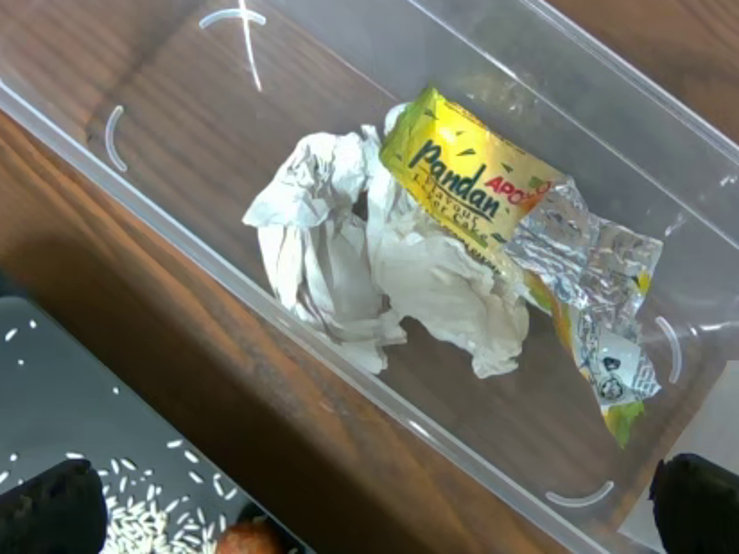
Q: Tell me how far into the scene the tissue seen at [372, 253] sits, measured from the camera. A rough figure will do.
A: 0.24 m
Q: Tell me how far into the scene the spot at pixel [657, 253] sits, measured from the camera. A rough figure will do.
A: 0.24 m
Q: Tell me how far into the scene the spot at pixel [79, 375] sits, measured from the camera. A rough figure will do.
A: 0.24 m
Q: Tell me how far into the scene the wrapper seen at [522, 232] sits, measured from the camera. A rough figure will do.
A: 0.23 m
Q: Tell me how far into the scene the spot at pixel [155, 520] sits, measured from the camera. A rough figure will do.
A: 0.24 m
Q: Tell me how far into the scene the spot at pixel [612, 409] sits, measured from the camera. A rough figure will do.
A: 0.19 m
